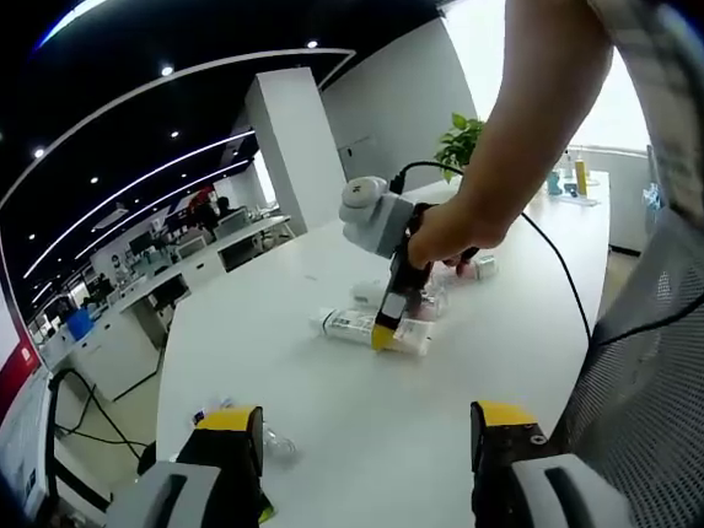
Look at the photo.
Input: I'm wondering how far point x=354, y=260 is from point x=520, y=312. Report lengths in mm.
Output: 438
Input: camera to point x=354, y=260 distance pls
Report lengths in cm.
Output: 66.4
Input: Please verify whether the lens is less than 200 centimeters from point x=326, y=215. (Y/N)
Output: N
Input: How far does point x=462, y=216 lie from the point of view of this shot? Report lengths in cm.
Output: 21.9
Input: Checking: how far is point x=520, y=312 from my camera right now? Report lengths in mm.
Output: 291
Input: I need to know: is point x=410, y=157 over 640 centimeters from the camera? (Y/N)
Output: N
